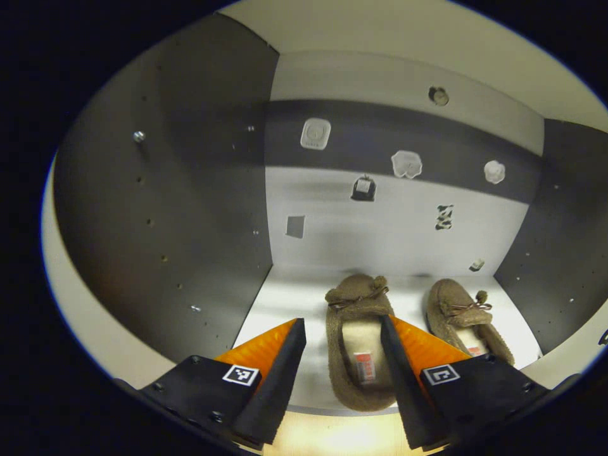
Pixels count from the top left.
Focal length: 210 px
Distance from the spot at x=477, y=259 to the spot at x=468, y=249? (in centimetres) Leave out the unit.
5
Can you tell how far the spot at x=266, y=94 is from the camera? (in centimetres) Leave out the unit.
23
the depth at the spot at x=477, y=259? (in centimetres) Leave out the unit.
31
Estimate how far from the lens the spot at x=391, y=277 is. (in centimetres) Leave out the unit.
37
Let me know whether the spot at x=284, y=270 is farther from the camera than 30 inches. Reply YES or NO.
NO.
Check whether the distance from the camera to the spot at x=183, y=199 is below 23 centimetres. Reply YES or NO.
YES.
